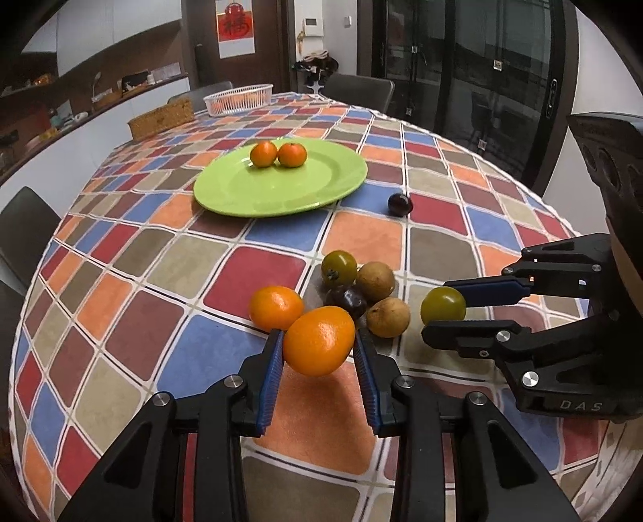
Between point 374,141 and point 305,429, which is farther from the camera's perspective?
point 374,141

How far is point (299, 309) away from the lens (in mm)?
154

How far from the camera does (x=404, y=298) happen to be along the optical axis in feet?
0.59

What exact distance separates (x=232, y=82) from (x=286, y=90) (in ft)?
1.78

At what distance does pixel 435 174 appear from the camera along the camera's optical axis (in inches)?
12.81

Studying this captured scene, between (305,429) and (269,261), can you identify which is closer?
(305,429)

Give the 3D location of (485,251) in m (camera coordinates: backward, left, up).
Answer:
(-0.213, -0.172, 0.022)

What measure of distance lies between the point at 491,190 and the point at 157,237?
0.47m

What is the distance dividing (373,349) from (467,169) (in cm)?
41.0

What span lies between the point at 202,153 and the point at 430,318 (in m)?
0.48

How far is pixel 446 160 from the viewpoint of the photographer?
1.223ft

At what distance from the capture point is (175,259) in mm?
212

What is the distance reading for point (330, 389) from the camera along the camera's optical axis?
0.447 ft

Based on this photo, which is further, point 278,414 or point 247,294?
point 247,294

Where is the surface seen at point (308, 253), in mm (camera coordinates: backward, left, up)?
(-212, 9, 17)

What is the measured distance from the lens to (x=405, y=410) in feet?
0.22

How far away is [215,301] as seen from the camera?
18.0 centimetres

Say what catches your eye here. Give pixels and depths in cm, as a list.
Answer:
- lone plum [400,204]: 23.4 cm
- orange [318,340]: 10.6 cm
- green plate [261,193]: 27.4 cm
- white basket [238,98]: 65.8 cm
